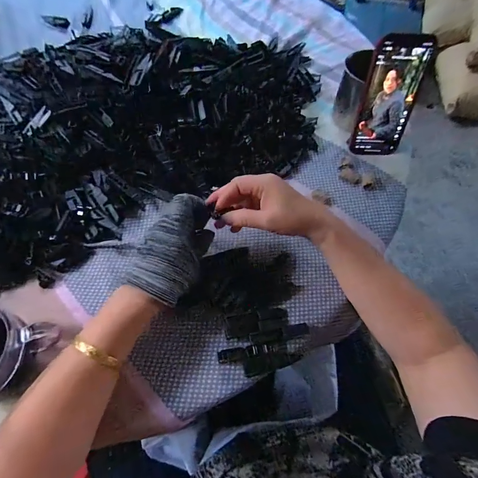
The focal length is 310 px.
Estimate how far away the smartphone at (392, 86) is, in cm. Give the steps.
Opposite edges: (411, 33), (362, 155)
True span across the view ≈ 18.6 cm
Span in the image = √((411 - 362)² + (155 - 33)²) = 131 px
Depth = focal length × true span / span in the image = 310 × 18.6 / 131 = 44.0 cm
